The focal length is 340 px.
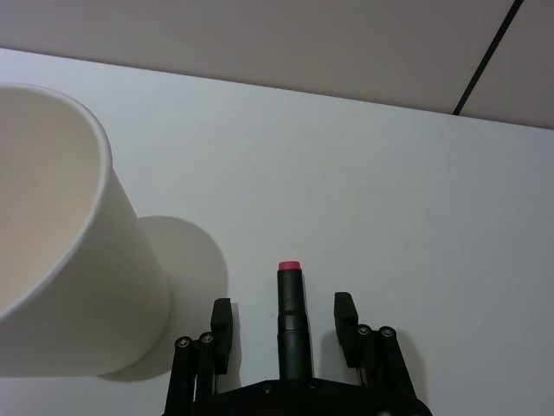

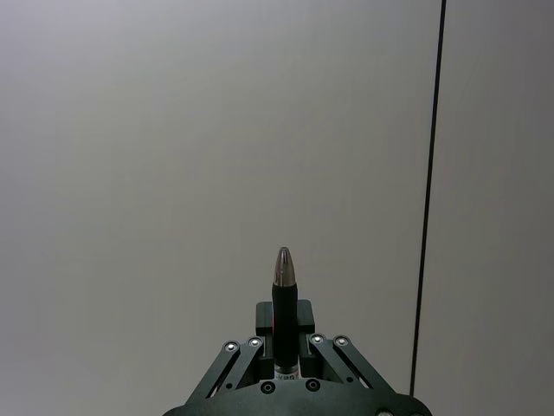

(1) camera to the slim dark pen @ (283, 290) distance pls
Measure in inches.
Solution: 6
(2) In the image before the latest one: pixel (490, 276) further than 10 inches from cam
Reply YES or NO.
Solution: NO
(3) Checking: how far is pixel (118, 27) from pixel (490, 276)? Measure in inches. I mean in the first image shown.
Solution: 12
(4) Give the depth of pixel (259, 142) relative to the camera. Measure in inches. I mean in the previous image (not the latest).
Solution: 9
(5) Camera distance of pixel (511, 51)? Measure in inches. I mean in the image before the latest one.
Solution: 8
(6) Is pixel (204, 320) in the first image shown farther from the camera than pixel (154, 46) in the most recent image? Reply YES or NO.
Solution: NO
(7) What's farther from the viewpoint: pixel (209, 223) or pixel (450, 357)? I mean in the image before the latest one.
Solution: pixel (209, 223)
